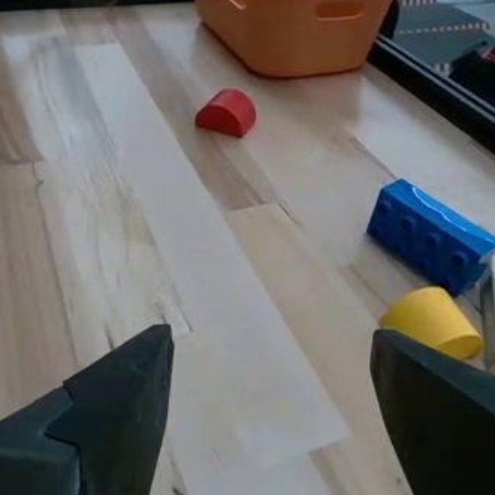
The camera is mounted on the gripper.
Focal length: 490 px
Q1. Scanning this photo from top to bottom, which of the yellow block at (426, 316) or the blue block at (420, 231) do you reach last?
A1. The yellow block.

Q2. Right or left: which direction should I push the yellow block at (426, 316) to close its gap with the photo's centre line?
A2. Left.

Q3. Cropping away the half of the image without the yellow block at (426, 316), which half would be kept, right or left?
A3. Right.

